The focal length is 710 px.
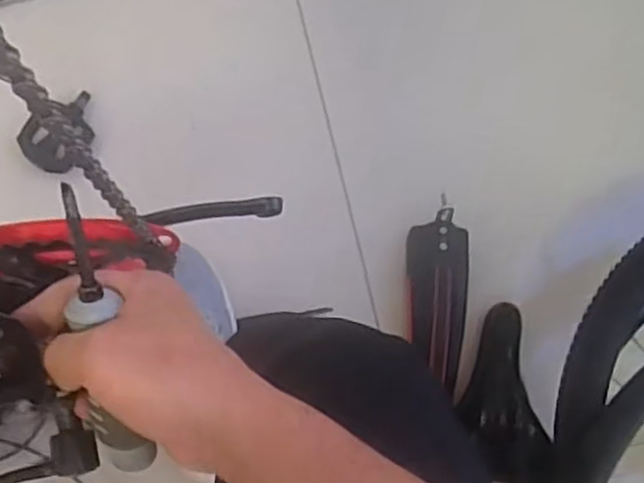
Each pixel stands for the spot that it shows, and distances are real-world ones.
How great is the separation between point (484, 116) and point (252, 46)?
31.2 cm

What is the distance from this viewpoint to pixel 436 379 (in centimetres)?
84.6

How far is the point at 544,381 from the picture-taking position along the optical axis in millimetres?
805

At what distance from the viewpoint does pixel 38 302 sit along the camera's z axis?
0.360 meters

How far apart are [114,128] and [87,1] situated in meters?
0.176

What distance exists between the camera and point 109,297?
13.73 inches

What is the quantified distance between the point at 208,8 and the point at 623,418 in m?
0.712

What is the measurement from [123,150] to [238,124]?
0.152 m

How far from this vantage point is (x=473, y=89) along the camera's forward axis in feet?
3.110

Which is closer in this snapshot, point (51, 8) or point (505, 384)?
point (505, 384)

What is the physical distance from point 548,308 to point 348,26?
1.484 feet

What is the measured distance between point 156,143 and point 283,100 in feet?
0.564

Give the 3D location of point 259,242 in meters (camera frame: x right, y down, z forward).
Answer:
(-0.079, 0.005, 0.898)

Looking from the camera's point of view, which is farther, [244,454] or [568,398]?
[568,398]

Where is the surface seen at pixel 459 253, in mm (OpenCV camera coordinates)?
(168, 19, 889)

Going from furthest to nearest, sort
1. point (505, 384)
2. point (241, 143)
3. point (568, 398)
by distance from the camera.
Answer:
point (241, 143), point (505, 384), point (568, 398)

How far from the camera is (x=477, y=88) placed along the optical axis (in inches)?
37.24

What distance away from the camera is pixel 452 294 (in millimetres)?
861

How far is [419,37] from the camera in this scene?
0.976 m

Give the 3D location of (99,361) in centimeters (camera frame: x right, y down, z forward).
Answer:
(-10.0, 5.5, 31.2)

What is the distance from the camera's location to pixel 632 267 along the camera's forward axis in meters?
0.747

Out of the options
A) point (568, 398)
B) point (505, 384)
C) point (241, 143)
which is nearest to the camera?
point (568, 398)
